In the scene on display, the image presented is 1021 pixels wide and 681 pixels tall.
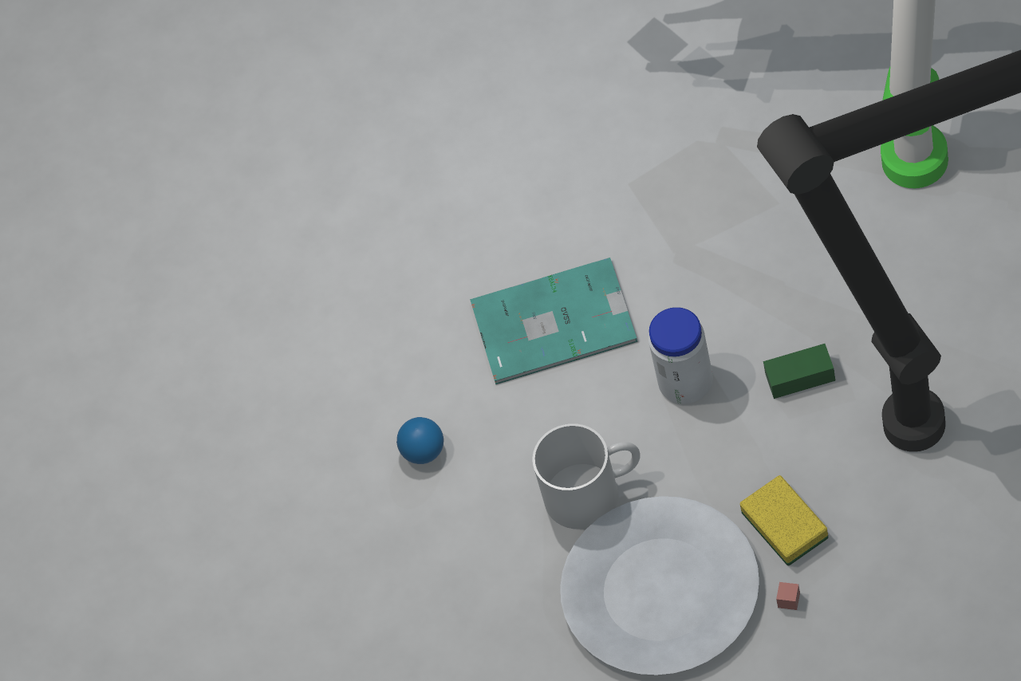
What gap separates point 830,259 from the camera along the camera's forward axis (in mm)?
4506

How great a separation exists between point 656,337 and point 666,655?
1.235ft

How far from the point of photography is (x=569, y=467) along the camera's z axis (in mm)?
4406

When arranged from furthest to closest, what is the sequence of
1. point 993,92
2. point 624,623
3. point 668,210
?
1. point 668,210
2. point 624,623
3. point 993,92

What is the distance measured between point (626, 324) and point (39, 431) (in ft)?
2.417

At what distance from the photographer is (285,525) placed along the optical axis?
14.523 ft

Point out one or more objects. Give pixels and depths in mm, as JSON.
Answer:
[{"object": "block", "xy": [799, 371], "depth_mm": 4397}, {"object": "plate", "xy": [659, 585], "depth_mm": 4307}]

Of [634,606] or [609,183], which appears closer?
[634,606]

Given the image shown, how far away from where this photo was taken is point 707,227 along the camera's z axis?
14.949 ft

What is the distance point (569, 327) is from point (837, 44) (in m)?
0.525

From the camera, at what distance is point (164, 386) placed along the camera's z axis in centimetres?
455.4

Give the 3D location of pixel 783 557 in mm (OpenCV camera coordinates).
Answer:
(318, 252, 4289)

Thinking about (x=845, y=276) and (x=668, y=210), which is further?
(x=668, y=210)

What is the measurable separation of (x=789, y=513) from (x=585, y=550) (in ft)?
0.797

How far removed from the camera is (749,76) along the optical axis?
4.663m

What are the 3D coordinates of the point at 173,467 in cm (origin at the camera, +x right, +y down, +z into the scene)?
(-41.1, 15.5, 449.2)

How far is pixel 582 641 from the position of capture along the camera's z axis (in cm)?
427.0

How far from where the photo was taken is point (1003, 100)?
4588mm
